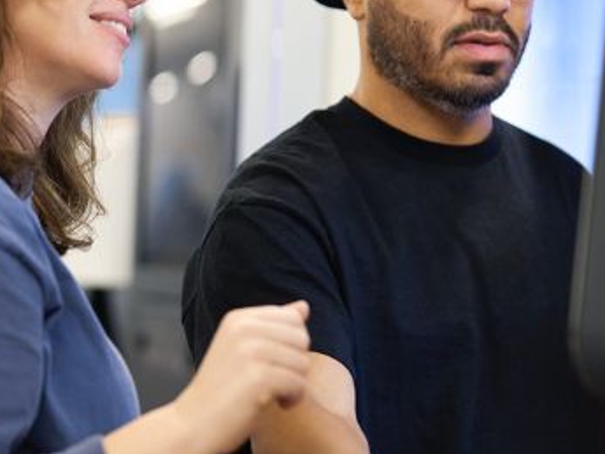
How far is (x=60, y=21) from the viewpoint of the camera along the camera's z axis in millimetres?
1443

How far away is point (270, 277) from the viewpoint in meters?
1.66

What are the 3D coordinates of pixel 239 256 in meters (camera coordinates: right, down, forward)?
(-0.05, 0.03, 1.69)

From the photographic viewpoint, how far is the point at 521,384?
5.69ft

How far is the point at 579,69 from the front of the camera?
2486 millimetres

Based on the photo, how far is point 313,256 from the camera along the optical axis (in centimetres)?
167

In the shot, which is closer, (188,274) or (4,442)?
(4,442)

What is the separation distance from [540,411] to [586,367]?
0.62 metres

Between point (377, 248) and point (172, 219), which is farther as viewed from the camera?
point (172, 219)

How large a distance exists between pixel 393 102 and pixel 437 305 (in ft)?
0.67

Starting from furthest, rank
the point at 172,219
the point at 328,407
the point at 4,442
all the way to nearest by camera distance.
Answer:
the point at 172,219 → the point at 328,407 → the point at 4,442

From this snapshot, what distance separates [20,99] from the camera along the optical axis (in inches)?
58.1

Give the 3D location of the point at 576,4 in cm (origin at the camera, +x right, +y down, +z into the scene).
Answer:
(35, -29, 252)

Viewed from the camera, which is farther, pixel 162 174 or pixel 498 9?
pixel 162 174

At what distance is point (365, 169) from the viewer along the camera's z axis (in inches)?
69.5

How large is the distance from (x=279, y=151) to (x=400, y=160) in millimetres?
111

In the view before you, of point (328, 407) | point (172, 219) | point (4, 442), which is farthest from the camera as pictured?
point (172, 219)

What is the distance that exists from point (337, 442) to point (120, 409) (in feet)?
0.65

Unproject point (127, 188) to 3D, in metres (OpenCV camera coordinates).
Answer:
(-0.35, -0.08, 3.88)

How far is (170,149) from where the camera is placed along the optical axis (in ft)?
11.9

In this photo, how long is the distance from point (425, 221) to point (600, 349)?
634mm

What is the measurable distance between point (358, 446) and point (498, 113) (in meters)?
1.02

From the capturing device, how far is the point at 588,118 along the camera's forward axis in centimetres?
250
